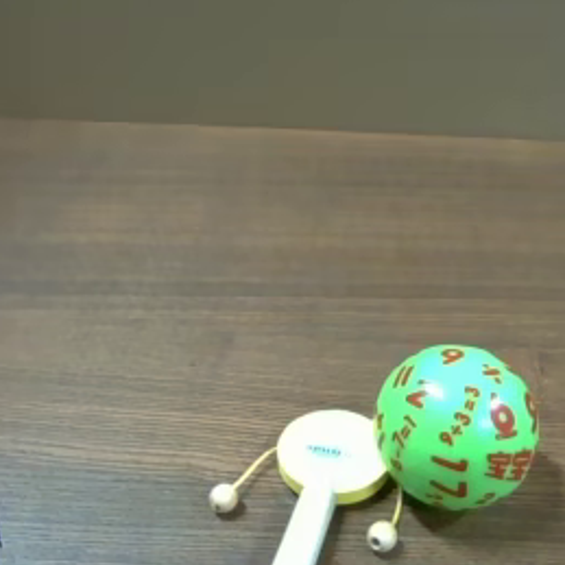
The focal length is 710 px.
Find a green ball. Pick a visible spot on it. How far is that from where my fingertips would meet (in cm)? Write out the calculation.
Where the fingertips would meet: pixel (332, 523), depth ≈ 9.5 cm
Green ball: pixel (457, 409), depth ≈ 26.2 cm
Ahead = object depth − fingertip depth = 26.2 − 9.5 = 16.7 cm
Right of the fingertips ≈ 4.5 cm
Down from the fingertips ≈ 1.7 cm
Distance = √(ahead² + right² + down²) = √(16.7² + 4.5² + 1.7²) = 17.4 cm
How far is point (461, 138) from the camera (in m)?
0.613
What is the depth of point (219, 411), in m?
0.345
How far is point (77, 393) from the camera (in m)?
0.352
